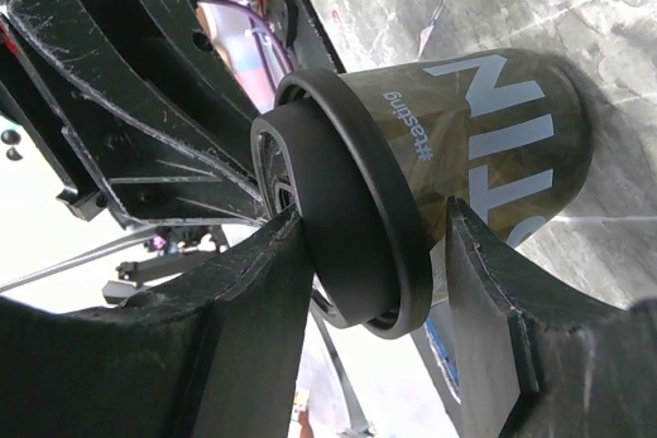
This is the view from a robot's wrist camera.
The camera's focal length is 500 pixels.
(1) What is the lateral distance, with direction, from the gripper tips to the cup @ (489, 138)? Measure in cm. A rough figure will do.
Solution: Right: 3 centimetres
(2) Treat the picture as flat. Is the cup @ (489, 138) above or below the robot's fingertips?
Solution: Above
